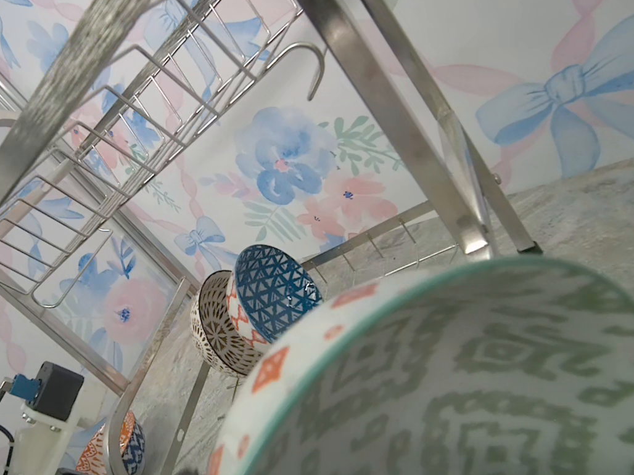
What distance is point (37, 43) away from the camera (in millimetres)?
591

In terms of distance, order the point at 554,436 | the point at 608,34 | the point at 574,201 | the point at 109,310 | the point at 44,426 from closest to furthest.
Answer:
the point at 554,436
the point at 44,426
the point at 608,34
the point at 574,201
the point at 109,310

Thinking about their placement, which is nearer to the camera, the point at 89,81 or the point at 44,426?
the point at 89,81

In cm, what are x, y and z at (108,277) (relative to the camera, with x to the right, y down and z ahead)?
(-41.8, 7.5, 75.7)

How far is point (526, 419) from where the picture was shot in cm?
14.1

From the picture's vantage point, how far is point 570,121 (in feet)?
1.507

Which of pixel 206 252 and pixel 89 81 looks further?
pixel 206 252

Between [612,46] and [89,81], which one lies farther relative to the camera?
[612,46]

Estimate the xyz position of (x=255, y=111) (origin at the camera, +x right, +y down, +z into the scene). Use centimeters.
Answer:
(-8.8, -15.7, 55.5)

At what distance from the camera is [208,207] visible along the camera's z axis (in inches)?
27.97

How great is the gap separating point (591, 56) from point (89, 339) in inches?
30.34

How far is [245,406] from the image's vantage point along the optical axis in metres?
0.073

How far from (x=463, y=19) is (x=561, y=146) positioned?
0.151 metres

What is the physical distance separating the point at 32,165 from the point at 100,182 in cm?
69.0

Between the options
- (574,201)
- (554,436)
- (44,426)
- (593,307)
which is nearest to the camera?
(593,307)

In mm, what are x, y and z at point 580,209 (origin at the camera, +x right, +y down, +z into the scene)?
(217, -21, 433)

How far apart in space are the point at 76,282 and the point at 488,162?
2.215 feet

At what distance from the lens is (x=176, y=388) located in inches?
24.07

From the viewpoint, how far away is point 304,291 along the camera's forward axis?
463 mm

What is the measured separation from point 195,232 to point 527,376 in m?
0.697

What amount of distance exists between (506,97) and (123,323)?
0.694 m

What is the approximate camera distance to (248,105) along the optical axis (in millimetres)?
553

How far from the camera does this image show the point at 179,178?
686 millimetres
